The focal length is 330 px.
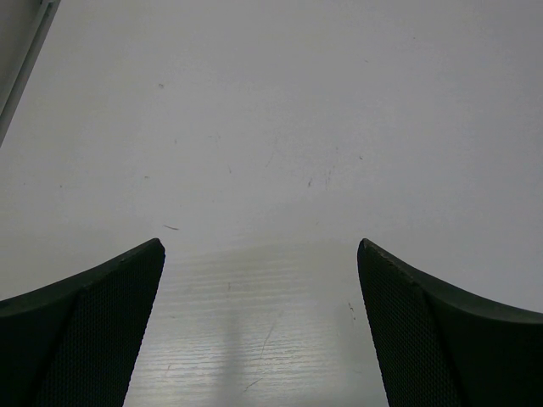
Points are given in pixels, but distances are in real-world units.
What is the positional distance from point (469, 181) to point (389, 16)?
220 mm

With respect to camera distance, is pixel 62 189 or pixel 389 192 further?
pixel 62 189

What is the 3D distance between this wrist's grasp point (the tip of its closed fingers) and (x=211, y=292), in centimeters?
9.4

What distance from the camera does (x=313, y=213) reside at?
251 millimetres

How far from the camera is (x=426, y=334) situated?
0.266 ft

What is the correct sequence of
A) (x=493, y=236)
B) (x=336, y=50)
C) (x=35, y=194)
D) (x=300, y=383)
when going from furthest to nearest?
(x=336, y=50), (x=35, y=194), (x=493, y=236), (x=300, y=383)

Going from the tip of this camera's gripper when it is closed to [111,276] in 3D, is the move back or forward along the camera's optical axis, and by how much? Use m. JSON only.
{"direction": "back", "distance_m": 0.049}

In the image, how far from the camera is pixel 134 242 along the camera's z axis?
0.816ft

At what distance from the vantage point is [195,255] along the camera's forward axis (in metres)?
0.240

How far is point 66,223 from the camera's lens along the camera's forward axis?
0.261 metres

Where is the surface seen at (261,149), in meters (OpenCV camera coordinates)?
(-0.008, -0.048, 0.284)

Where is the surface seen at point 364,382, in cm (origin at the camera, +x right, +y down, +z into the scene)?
(5.5, 10.3, 19.4)

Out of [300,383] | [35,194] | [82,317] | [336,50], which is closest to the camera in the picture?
[82,317]

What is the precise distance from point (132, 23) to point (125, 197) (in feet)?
0.810

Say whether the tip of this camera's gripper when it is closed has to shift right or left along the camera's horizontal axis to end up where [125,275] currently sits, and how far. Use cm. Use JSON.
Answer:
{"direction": "left", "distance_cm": 4.2}

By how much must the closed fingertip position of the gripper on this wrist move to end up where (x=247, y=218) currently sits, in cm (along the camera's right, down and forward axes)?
(-1.2, -0.8, 10.3)

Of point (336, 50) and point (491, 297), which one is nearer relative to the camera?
point (491, 297)

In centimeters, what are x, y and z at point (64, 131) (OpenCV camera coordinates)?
(-19.5, -7.1, 31.1)

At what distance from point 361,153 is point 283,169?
6.6 centimetres

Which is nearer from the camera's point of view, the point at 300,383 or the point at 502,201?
the point at 300,383

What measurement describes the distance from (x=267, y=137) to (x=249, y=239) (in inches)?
3.80

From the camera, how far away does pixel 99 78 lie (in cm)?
34.6

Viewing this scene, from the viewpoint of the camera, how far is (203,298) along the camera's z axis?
8.86 inches

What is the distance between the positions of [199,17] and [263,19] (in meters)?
0.076

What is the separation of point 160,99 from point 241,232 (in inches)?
6.61

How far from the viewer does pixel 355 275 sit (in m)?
0.225

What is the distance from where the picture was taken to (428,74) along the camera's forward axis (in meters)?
0.315
